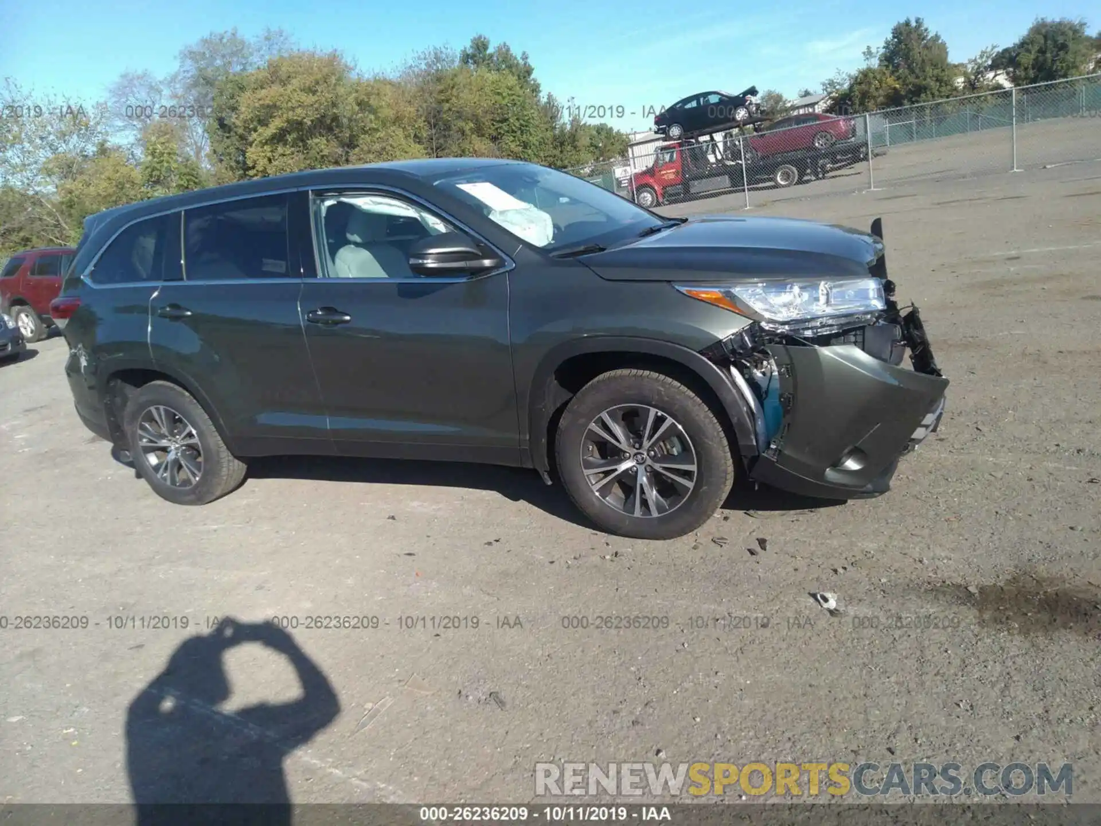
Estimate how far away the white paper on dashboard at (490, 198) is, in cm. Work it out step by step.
Edge pixels: (456, 185), (532, 207)
Physical span ≈ 41.8 cm
Span in the image = √((532 − 456)² + (207 − 185)²) = 79 px
Focal length ≈ 890 px
Distance = focal length × physical span / span in the image = 890 × 41.8 / 79 = 470.9 cm
